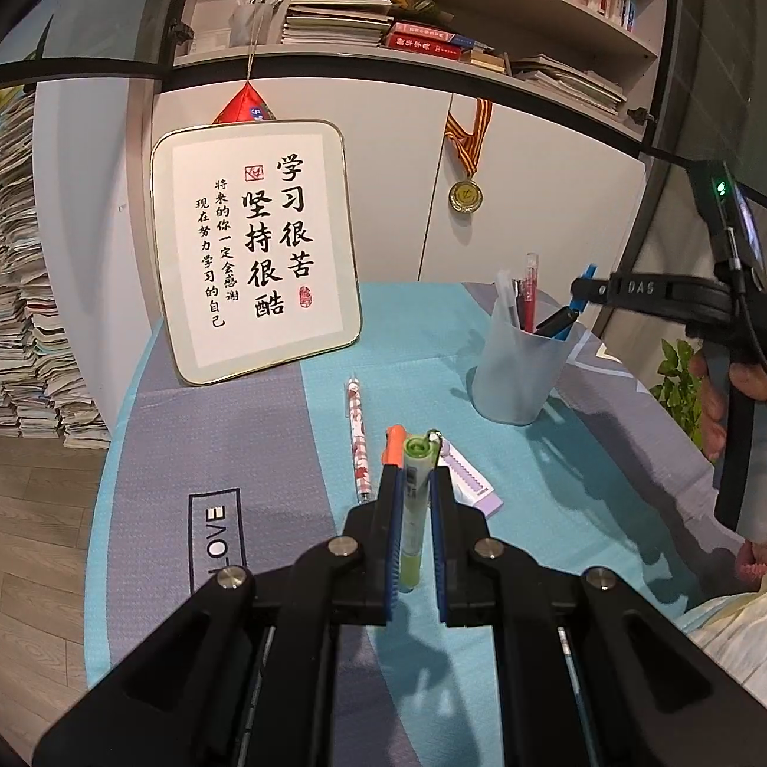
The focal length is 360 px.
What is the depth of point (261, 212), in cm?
28.1
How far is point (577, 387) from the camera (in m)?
0.386
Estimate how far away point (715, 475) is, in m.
0.157
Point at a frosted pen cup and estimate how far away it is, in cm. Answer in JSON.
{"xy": [518, 371], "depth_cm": 28.7}
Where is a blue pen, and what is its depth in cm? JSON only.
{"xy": [577, 307], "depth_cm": 26.0}
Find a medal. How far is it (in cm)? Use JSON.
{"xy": [466, 195], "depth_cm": 60.6}
